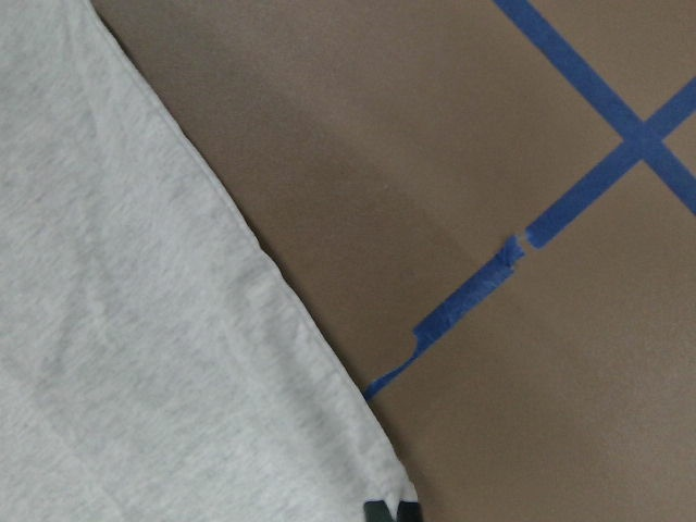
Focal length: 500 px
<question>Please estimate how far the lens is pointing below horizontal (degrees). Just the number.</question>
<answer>85</answer>
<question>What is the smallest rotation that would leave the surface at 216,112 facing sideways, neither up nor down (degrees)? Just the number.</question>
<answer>90</answer>
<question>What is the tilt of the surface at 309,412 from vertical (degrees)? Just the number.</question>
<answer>82</answer>
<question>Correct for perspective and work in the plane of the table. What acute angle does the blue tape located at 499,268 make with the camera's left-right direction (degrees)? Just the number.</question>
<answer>44</answer>
